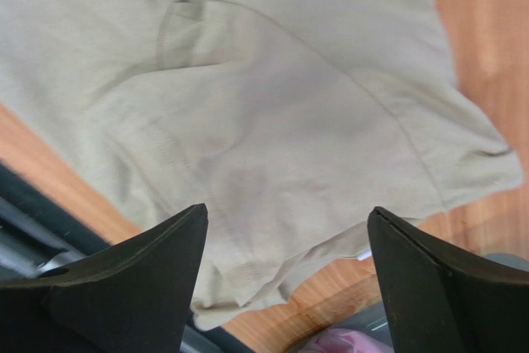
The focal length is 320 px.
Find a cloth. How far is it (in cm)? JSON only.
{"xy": [268, 107], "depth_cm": 19.9}
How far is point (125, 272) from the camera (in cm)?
7.7
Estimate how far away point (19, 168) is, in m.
0.18
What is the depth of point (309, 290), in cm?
31.2
